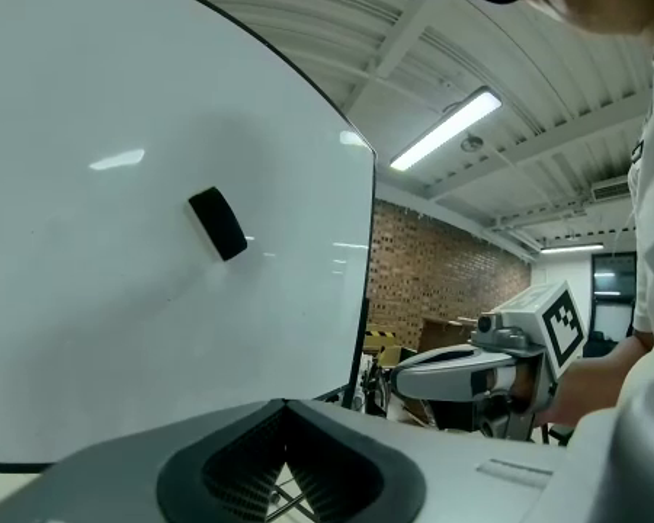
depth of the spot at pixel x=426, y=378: 6 inches
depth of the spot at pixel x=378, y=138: 96 inches
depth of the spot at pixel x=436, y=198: 134 inches
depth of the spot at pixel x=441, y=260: 132 inches
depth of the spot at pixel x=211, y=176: 13 inches
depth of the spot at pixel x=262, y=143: 17 inches
